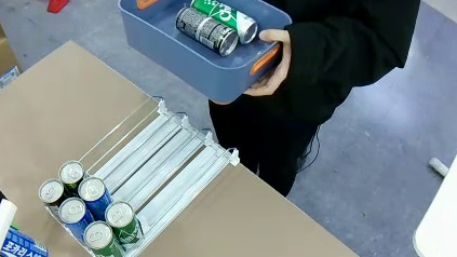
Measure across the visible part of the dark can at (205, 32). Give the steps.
Physical size ~ 5.2 cm
Endpoints: (199, 43), (214, 18)
Apparent size = sqrt((214 - 199)**2 + (43 - 18)**2) = 29 px
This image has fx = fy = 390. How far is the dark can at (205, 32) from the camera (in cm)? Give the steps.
Distance = focal length * physical size / apparent size = 390 * 5.2 / 29 = 69.9 cm
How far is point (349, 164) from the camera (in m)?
1.87
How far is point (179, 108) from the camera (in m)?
2.08
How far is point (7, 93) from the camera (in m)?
1.03
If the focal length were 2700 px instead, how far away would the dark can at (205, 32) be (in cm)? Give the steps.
Distance = focal length * physical size / apparent size = 2700 * 5.2 / 29 = 484.1 cm
